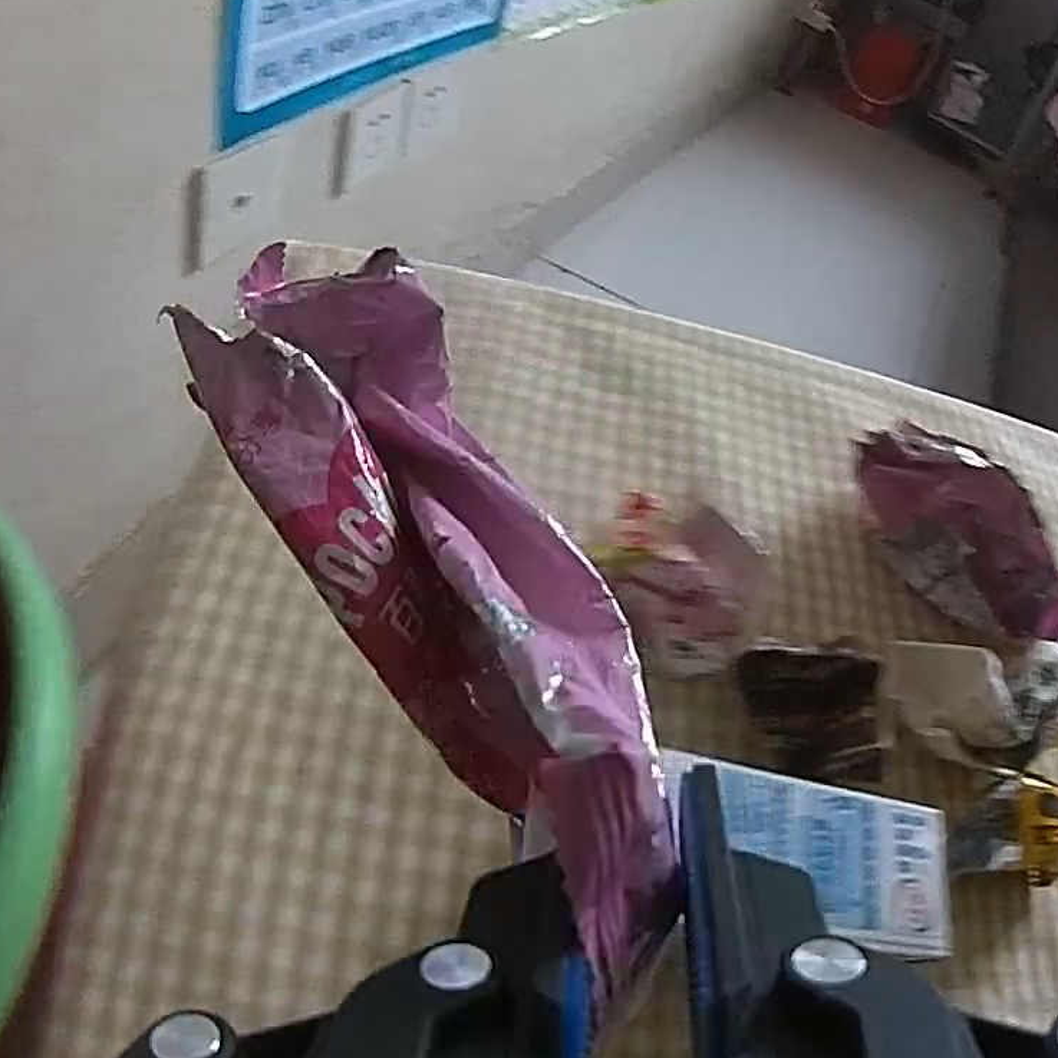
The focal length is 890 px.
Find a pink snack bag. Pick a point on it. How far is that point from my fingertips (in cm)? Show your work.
Where the fingertips would meet: pixel (644, 804), depth ≈ 13.1 cm
Pink snack bag: pixel (464, 595), depth ≈ 12.2 cm
Ahead = object depth − fingertip depth = 12.2 − 13.1 = -0.9 cm
Right of the fingertips ≈ -2.5 cm
Down from the fingertips ≈ -3.2 cm
Total distance = √(ahead² + right² + down²) = √((-0.9)² + (-2.5)² + (-3.2)²) = 4.2 cm
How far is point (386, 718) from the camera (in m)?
0.26
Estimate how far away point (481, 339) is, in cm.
38.4
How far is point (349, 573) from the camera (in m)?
0.13
